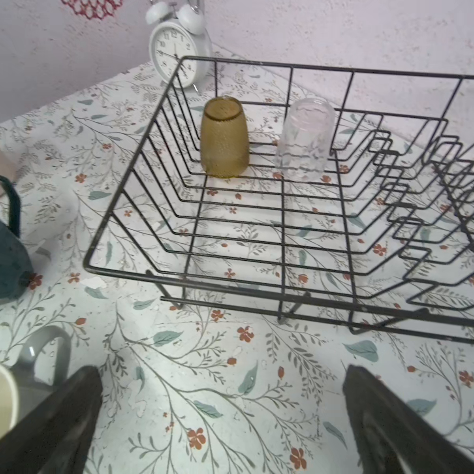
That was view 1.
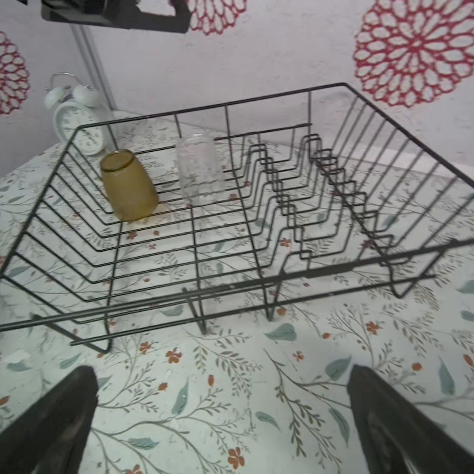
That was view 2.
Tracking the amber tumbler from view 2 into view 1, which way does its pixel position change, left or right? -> right
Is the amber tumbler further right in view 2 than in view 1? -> no
